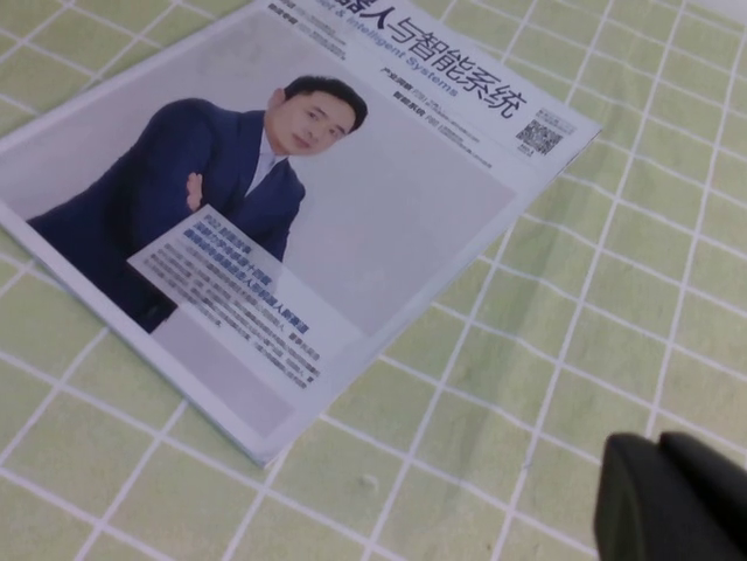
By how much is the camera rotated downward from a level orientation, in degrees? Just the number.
57
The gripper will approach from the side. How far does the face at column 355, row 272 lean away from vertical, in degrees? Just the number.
89
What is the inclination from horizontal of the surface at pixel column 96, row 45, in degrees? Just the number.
0
